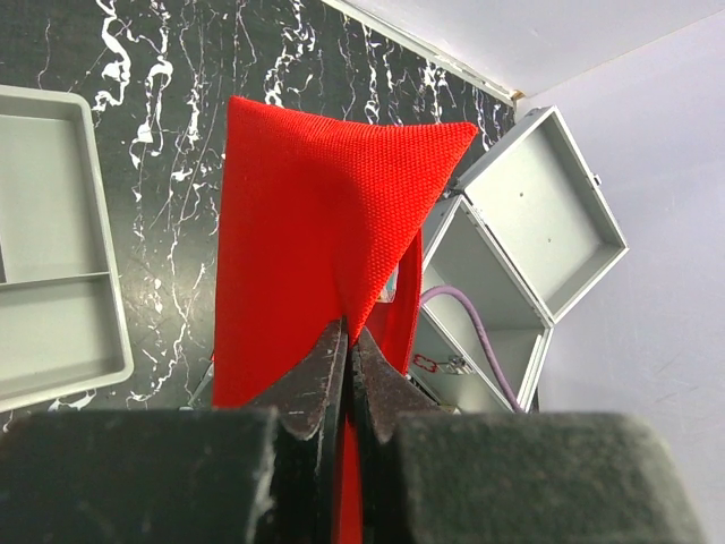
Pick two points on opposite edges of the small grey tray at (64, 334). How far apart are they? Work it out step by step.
Physical span ≈ 23.6 cm
Opposite edges: (66, 93), (66, 393)
Span in the image = 393 - 93 = 300 px
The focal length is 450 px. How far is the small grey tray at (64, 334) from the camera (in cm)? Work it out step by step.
Depth = focal length · physical span / span in the image = 450 · 23.6 / 300 = 35.4 cm
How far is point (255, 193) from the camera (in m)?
0.17
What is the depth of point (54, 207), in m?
0.36
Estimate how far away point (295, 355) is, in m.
0.16
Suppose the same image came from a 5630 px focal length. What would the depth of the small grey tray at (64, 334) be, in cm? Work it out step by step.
Depth = focal length · physical span / span in the image = 5630 · 23.6 / 300 = 442.9 cm
